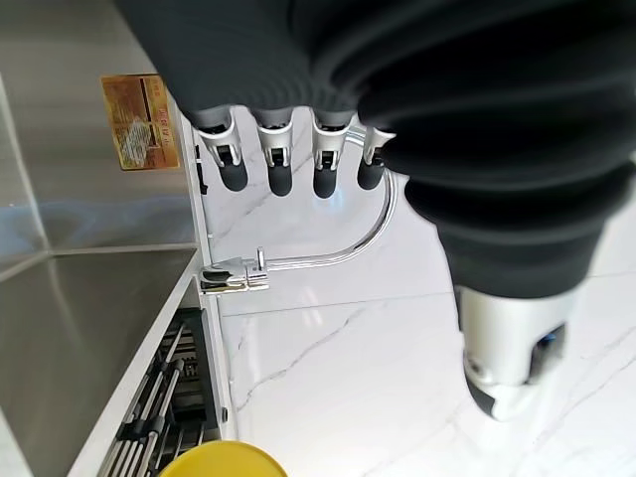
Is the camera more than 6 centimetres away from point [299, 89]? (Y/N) Y.
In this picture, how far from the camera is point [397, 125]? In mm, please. About 66 millimetres.
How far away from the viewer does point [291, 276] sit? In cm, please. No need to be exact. About 64 centimetres.
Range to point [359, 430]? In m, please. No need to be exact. About 0.81 metres.
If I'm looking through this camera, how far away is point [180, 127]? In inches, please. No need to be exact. About 17 inches.
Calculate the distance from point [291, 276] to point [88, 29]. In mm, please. About 470 millimetres.
